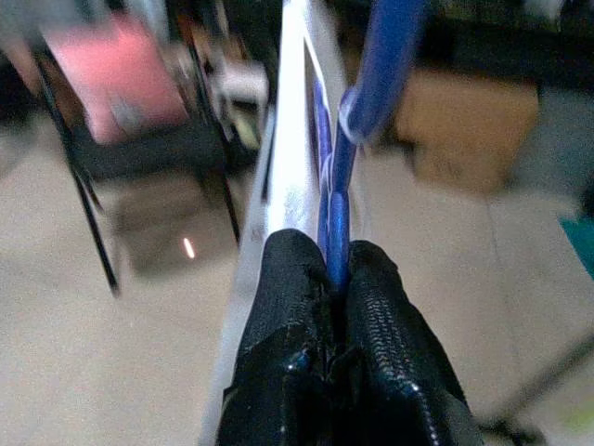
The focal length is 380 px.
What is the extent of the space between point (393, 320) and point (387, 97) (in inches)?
1.48

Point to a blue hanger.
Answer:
[371,84]

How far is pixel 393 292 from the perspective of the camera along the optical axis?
2.81 inches

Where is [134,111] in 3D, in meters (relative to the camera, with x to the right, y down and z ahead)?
(-0.441, -0.294, 0.996)

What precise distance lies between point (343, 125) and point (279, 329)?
38 millimetres

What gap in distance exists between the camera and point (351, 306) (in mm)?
71

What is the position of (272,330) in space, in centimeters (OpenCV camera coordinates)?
(-0.4, 1.8, 6.2)

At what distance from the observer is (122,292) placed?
101.0 centimetres

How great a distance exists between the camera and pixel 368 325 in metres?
0.06

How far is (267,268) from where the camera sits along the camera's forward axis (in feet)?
0.26

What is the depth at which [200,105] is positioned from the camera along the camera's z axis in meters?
1.02

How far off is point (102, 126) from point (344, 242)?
42.33 inches

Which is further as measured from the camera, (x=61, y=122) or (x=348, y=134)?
(x=61, y=122)

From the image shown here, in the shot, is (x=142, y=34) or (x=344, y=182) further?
(x=142, y=34)

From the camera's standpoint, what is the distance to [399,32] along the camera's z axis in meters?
0.05

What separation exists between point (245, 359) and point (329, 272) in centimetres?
2.7

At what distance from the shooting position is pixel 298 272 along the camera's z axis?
74 mm
